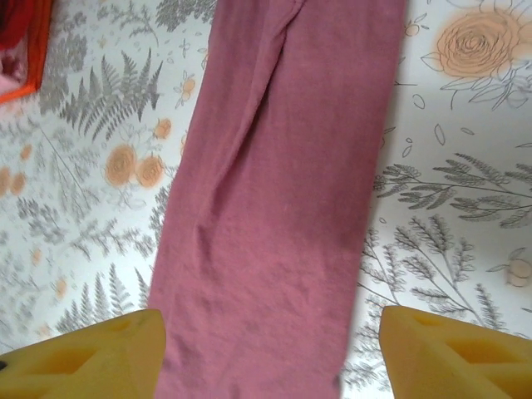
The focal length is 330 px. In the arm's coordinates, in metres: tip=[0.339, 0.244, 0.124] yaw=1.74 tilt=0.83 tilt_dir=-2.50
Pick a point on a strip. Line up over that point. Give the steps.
Strip: at (283, 209)
Where the gripper would land: (355, 305)
Error right in the picture ≈ -0.039 m
Error up in the picture ≈ 0.060 m
Picture right, in the arm's axes = (cos(yaw), sin(yaw)) = (cos(1.74), sin(1.74)) = (-0.168, 0.986)
Picture up, in the arm's axes = (-sin(yaw), cos(yaw)) = (-0.986, -0.168)
Move = error right * picture right + error up * picture up = -0.039 * (-0.168, 0.986) + 0.060 * (-0.986, -0.168) = (-0.053, -0.049) m
Goal = tip + move = (0.339, 0.244) + (-0.053, -0.049) = (0.286, 0.195) m
Length of the move = sqrt((-0.053)^2 + (-0.049)^2) = 0.072 m
Lined up before the move (within 0.02 m)? 0.072 >= 0.02, so no
